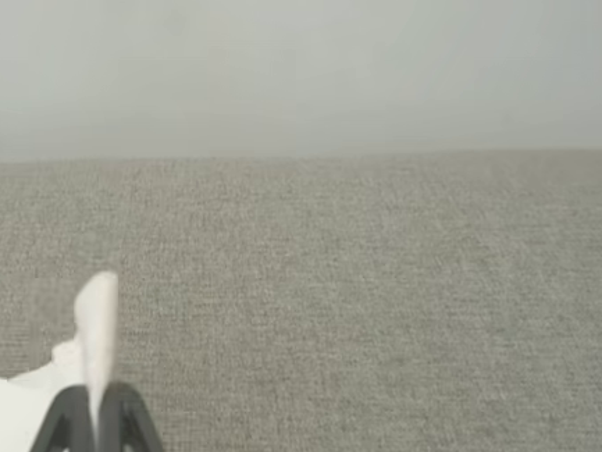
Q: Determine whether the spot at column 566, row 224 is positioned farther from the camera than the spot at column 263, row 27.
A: nope
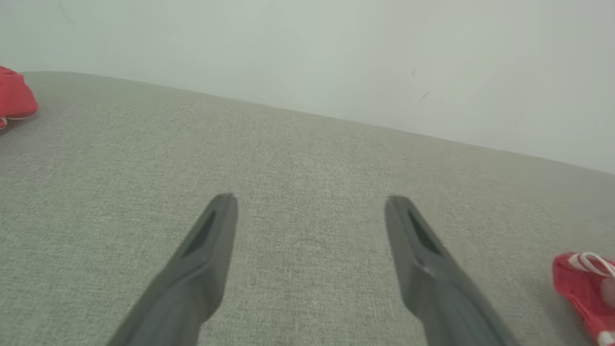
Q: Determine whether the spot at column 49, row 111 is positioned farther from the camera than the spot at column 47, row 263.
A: yep
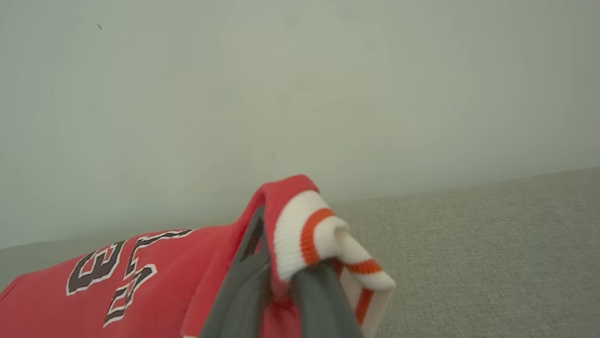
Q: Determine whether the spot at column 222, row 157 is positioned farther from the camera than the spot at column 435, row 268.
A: yep
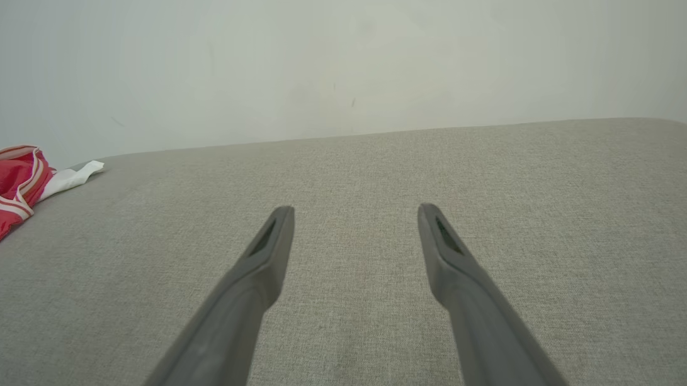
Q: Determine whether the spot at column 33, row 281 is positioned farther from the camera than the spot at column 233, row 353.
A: yep
